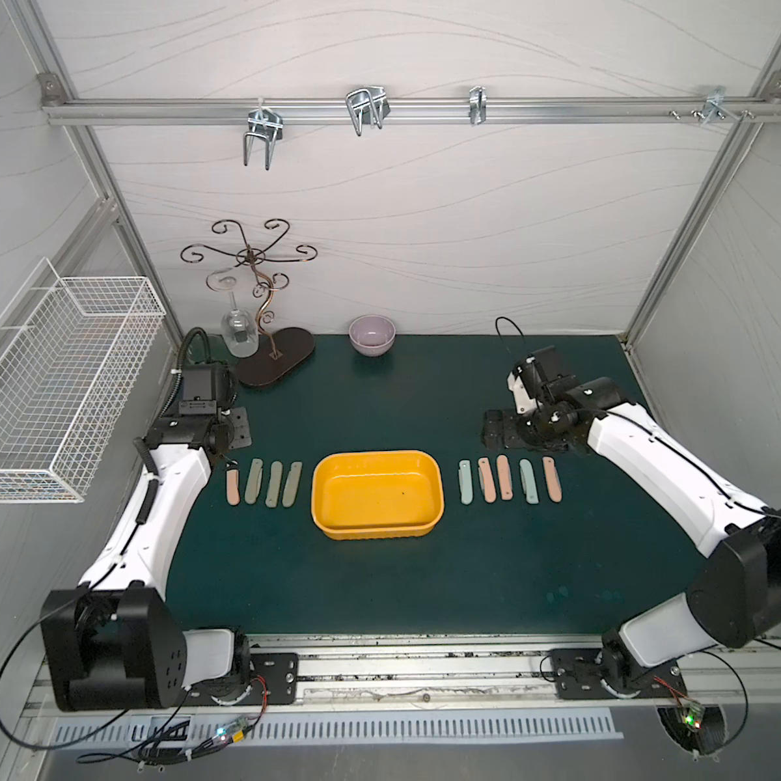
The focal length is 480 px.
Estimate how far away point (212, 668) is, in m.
0.597
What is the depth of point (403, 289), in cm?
116.4
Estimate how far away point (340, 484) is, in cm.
96.9
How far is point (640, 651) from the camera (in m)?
0.631
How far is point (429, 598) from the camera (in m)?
0.836
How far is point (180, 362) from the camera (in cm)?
64.4
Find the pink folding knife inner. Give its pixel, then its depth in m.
(488, 482), 0.969 m
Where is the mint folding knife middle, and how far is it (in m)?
(530, 488), 0.965 m
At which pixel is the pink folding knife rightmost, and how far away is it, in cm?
(506, 481), 97.3 cm
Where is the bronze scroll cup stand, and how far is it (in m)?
(283, 354), 1.181 m
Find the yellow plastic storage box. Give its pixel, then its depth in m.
(357, 494), 0.960 m
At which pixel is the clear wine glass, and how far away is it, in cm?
(241, 336), 94.6 cm
